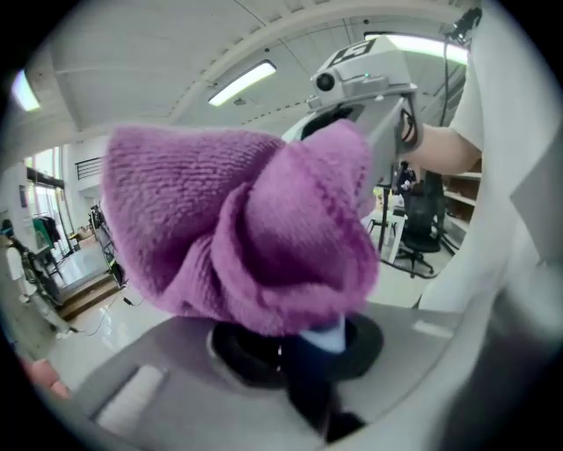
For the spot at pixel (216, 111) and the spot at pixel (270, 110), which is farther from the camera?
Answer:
spot at pixel (270, 110)
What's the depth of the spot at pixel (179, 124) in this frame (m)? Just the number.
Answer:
2.17
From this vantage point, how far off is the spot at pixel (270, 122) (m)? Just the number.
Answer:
3.02
